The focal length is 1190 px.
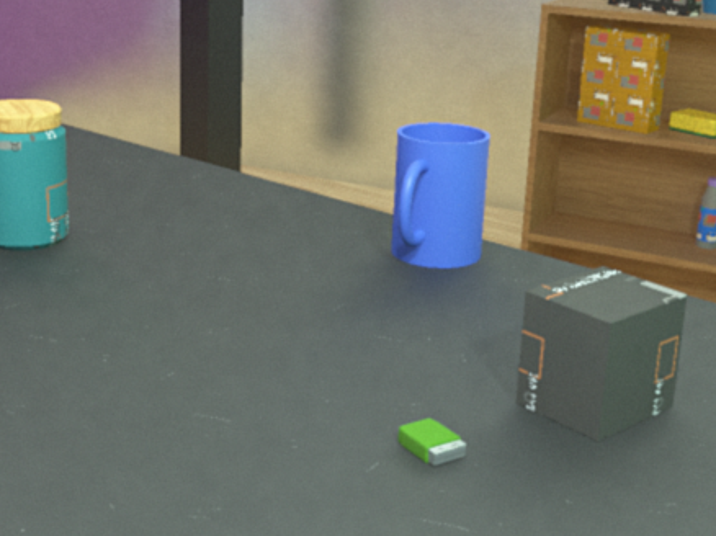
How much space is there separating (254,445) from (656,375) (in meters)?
0.241

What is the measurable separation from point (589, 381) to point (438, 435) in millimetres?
93

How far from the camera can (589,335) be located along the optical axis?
2.208ft

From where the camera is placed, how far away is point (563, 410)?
0.699 metres

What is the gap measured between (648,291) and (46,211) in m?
0.487

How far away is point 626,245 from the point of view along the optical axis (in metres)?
2.527

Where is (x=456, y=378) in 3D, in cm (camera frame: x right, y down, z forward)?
(6.3, 7.0, 75.8)

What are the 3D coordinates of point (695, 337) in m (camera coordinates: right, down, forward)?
(0.237, 0.049, 0.839)

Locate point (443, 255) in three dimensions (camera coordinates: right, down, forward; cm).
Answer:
(6.9, -1.0, 95.2)

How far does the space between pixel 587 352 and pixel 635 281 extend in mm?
72

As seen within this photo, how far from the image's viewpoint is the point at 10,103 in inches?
37.44

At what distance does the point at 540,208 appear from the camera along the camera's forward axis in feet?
8.632

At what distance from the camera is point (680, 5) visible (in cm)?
232.5

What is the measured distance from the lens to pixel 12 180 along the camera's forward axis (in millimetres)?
925

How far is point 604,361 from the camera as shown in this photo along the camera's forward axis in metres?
0.669

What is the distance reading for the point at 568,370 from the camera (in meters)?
0.690
